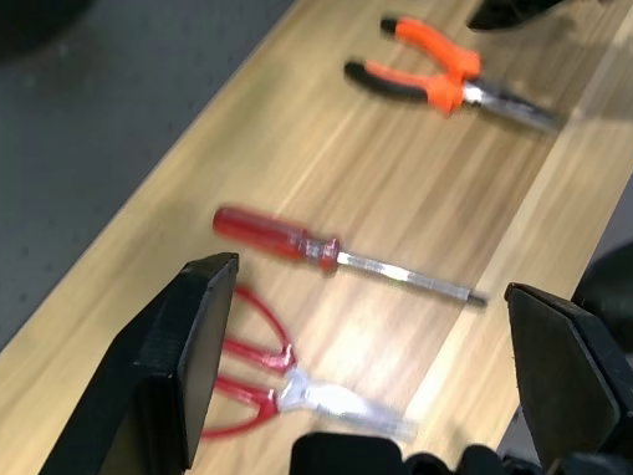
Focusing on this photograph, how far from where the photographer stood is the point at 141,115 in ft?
1.05

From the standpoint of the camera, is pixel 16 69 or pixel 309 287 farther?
pixel 309 287

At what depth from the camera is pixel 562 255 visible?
0.29 m

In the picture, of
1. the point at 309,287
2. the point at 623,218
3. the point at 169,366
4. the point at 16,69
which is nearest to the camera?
the point at 169,366

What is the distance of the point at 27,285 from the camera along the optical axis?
295 millimetres

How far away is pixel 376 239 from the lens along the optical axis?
1.064 feet

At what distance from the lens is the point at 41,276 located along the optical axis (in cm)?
30.1

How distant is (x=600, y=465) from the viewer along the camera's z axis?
0.06m

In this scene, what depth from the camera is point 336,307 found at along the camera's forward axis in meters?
0.31

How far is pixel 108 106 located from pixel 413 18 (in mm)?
238

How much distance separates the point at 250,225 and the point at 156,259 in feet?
0.25

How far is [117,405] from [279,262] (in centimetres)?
26.1

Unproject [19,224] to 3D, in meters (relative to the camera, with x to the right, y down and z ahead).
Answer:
(-0.162, -0.007, 0.276)

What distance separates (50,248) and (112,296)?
64mm

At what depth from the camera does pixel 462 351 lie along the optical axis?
28.4 centimetres

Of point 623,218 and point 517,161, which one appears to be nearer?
point 517,161

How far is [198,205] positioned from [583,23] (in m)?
0.31

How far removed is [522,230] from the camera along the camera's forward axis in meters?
0.30

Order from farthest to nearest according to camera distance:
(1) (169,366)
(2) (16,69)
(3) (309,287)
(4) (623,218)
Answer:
(4) (623,218)
(3) (309,287)
(2) (16,69)
(1) (169,366)

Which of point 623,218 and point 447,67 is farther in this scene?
point 623,218

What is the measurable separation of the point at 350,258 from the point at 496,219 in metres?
0.10

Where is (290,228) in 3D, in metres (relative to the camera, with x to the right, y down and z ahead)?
(-0.018, -0.006, 0.330)

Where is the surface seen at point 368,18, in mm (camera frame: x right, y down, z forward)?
(42, -175, 398)
